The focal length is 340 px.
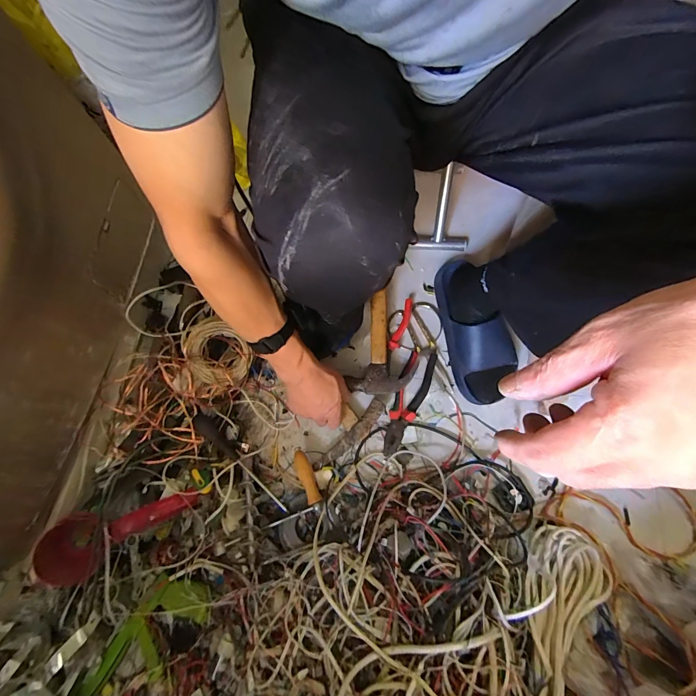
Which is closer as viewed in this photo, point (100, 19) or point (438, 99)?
point (100, 19)

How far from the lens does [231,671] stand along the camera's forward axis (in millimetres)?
508

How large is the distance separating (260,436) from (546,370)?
528mm

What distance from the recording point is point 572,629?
49.4 centimetres

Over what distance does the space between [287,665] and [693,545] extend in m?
0.66

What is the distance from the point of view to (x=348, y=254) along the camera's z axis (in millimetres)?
222

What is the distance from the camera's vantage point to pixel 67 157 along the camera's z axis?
17.75 inches

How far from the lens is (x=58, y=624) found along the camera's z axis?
20.59 inches

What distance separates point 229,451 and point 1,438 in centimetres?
28.3

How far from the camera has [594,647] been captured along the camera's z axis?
1.560 ft

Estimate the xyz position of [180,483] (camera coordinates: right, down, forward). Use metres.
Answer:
(-0.274, 0.223, 0.574)

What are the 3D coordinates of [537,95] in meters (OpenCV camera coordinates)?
(0.182, -0.241, 0.322)

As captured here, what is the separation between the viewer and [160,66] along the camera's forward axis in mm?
207

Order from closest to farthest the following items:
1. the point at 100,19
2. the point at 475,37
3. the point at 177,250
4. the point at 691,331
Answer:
the point at 691,331
the point at 100,19
the point at 475,37
the point at 177,250

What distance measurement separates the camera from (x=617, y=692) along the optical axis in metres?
0.43

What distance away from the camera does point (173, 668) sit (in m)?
0.51

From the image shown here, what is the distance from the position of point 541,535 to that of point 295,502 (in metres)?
0.39

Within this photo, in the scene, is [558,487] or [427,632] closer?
[427,632]

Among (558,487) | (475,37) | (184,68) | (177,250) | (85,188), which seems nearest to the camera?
(184,68)

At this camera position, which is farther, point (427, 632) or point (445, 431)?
point (445, 431)

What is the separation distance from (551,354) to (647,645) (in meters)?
0.64

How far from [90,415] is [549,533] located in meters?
0.74

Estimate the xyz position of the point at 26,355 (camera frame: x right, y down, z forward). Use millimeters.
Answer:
(-389, 10, 424)
